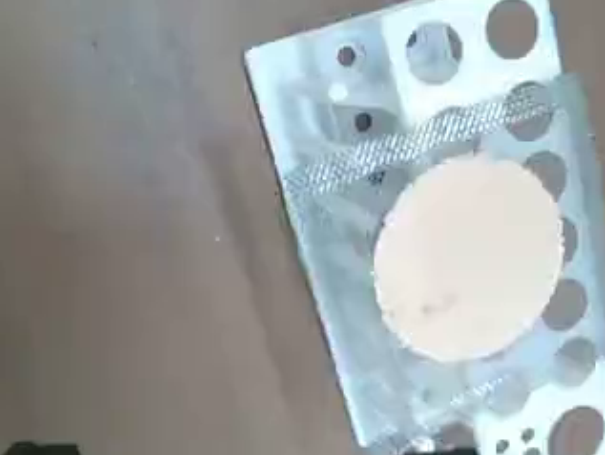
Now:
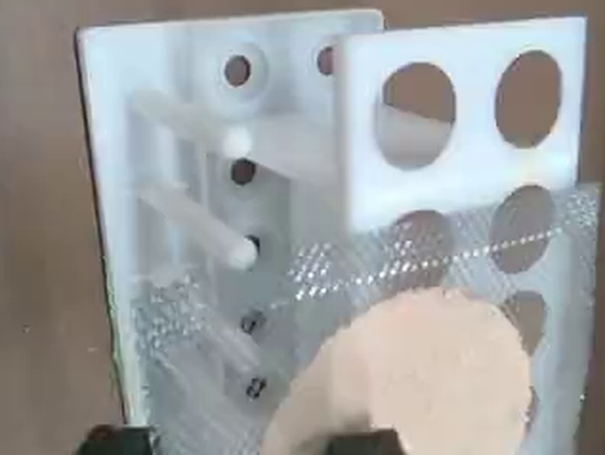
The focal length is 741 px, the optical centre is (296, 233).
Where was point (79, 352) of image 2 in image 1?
[276, 258]
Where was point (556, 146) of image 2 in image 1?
[541, 54]
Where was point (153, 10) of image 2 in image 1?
[286, 30]
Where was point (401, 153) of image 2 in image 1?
[431, 76]
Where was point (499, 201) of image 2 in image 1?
[505, 95]
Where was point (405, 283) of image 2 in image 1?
[449, 153]
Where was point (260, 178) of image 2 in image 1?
[375, 124]
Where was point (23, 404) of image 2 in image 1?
[247, 295]
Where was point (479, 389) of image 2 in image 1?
[520, 218]
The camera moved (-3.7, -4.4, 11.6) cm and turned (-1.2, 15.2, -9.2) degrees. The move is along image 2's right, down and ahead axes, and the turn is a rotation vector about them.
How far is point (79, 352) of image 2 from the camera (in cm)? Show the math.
Same point in image 1: (276, 258)
Lens distortion: small
Corrected for the turn = (276, 258) rotated by (1.2, -15.2, 9.2) degrees = (71, 223)
Shift in y = 223 - 352 = -129 px
Pixels from centre = 223 - 233 = -10 px
Depth = (focal length * move down - pixels from centre * move ahead) / shift = (741 * (-4.4) - (-10) * 11.6) / (-129) = (-3260.4 - (-116)) / (-129) = -3144.4 / (-129) = 24.4 cm
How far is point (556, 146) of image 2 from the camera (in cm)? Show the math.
Same point in image 1: (541, 54)
Lens distortion: small
Corrected for the turn = (541, 54) rotated by (1.2, -15.2, 9.2) degrees = (362, 72)
Shift in x = 362 - 556 = -194 px
Pixels from centre = 362 - 296 = 66 px
Depth = (focal length * move right - pixels from centre * move ahead) / shift = (741 * (-3.7) - 66 * 11.6) / (-194) = (-2741.7 - 765.6) / (-194) = -3507.3 / (-194) = 18.1 cm
